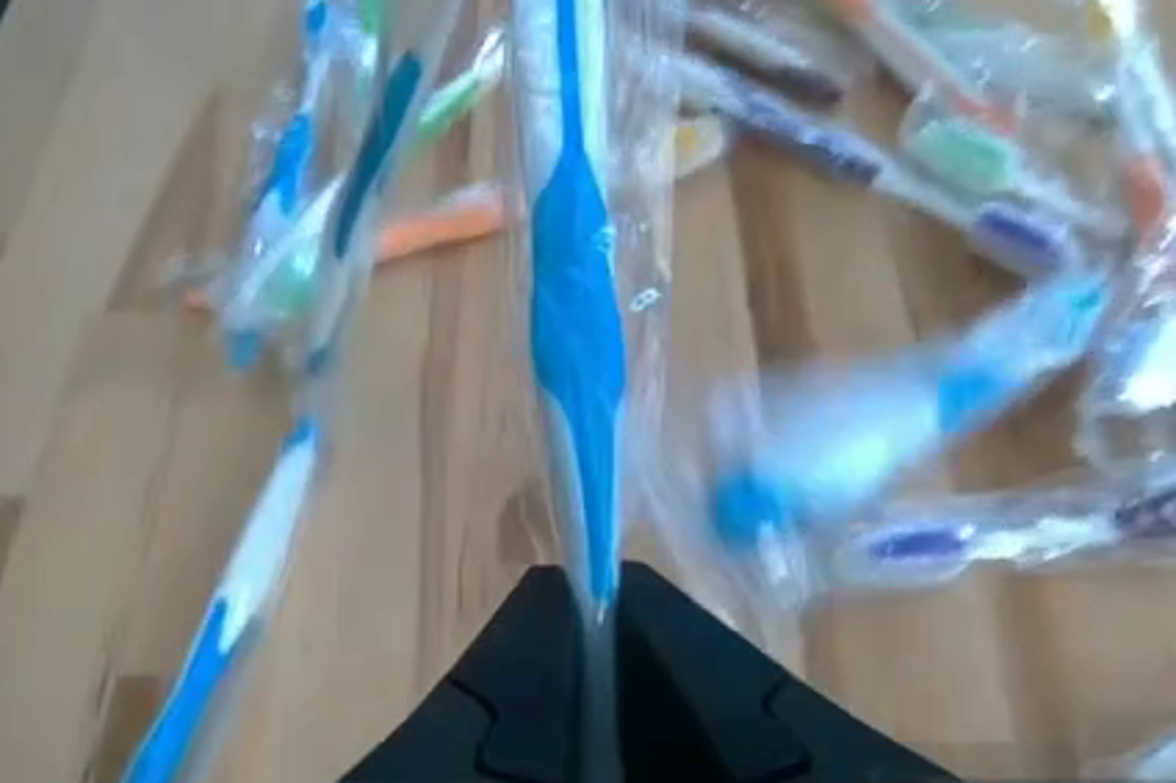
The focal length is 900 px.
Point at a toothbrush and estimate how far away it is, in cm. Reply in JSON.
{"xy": [1014, 236], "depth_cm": 25.2}
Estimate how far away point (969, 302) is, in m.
0.25
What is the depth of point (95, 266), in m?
0.31
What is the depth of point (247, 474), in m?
0.26
